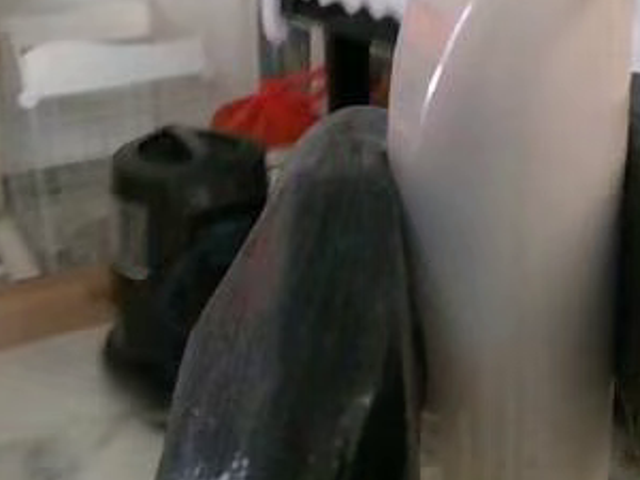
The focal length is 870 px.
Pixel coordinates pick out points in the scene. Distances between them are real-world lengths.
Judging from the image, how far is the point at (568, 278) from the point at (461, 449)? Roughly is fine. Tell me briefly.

Around 2cm.

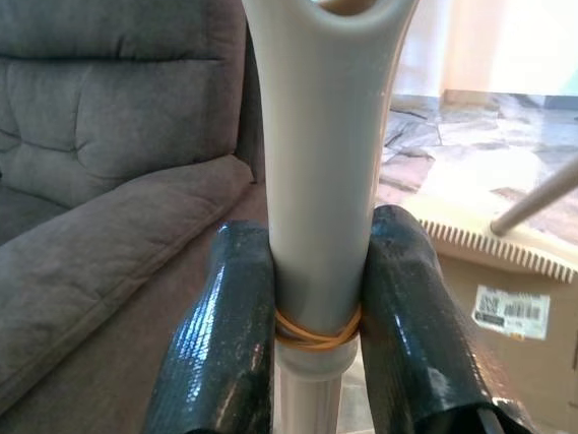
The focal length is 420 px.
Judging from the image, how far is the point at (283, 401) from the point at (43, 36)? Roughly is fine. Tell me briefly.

Around 101cm.

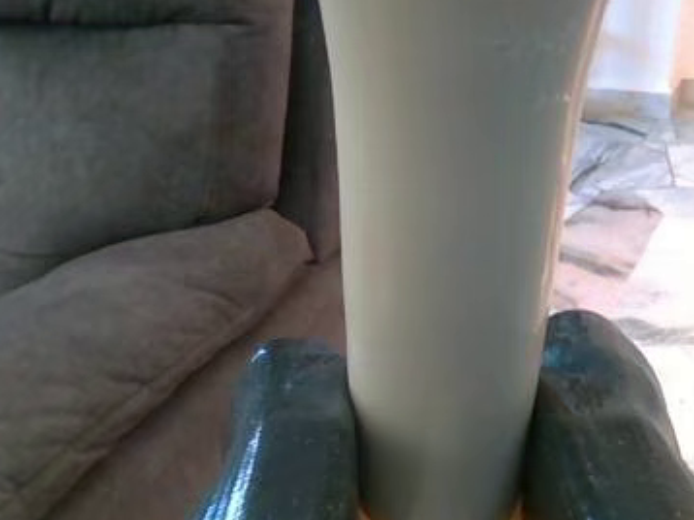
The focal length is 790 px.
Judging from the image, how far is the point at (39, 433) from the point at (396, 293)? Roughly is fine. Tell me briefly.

Around 55cm.

